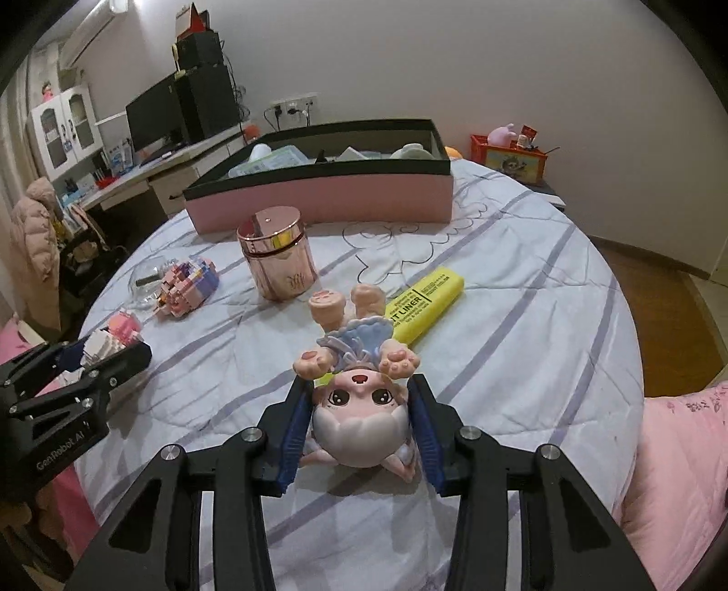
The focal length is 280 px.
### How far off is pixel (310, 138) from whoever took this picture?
15 inches

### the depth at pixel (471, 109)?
38 inches

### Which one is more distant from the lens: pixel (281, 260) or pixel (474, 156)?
pixel (474, 156)

